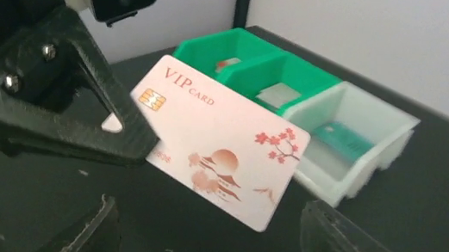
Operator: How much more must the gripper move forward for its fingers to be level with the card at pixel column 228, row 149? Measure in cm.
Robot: 5.7
